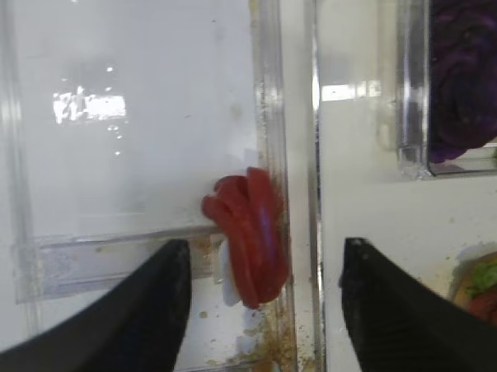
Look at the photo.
### Looking at the gripper, is the dark purple cabbage at pixel (479,94) off to its left or its right?
Right.

### Where does the dark purple cabbage at pixel (479,94) lie vertically with respect to the gripper's line of approach, according to the wrist camera?
0.9 in up.

### State the distance between the gripper fingertips and the red tomato slice at pixel (215,210).
5.0 in.

### what's the forward distance to the dark purple cabbage at pixel (479,94) from the fingertips along the gripper's pointing direction
6.3 in.

